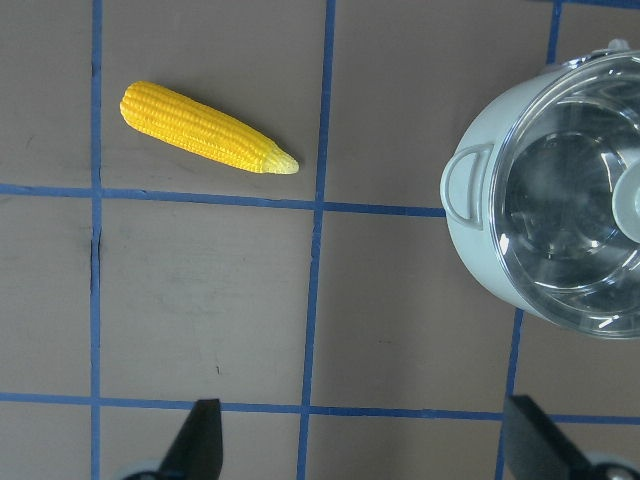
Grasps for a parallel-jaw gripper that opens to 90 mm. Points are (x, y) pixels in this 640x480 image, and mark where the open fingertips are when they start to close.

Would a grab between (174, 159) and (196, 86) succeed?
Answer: Yes

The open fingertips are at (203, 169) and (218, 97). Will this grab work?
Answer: Yes

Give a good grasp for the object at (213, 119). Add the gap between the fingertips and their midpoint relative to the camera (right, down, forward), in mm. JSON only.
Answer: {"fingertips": [[203, 167], [228, 104]], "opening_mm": 70, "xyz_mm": [-113, -107, 481]}

